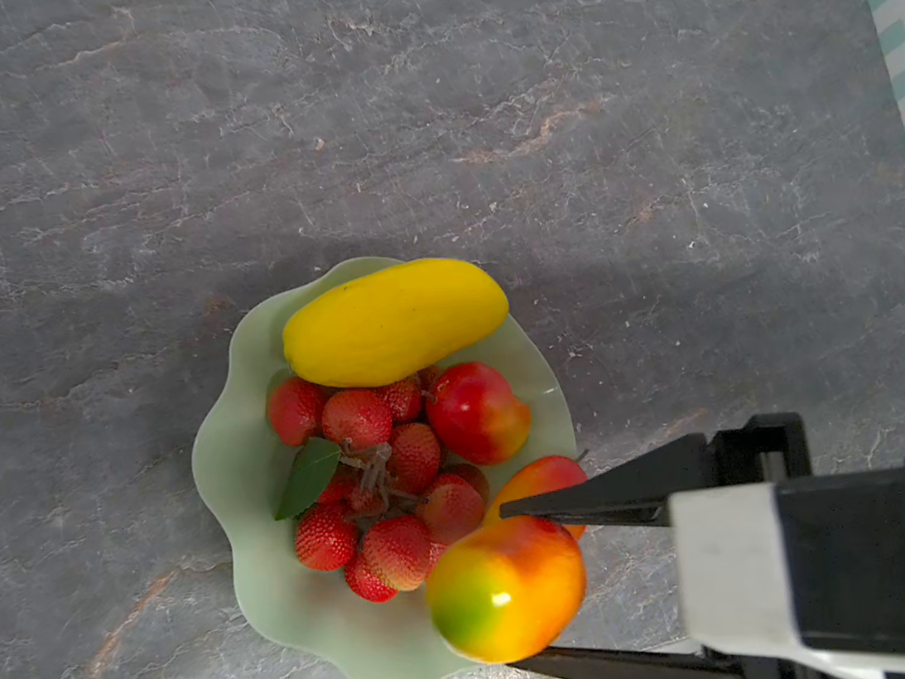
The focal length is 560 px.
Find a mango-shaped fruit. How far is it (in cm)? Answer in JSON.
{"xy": [507, 606], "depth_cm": 18.7}
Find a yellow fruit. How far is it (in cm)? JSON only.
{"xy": [395, 322], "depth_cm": 28.3}
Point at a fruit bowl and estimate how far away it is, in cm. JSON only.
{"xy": [244, 459], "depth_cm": 29.9}
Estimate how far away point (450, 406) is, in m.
0.311
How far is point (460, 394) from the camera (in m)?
0.311
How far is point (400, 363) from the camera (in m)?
0.294
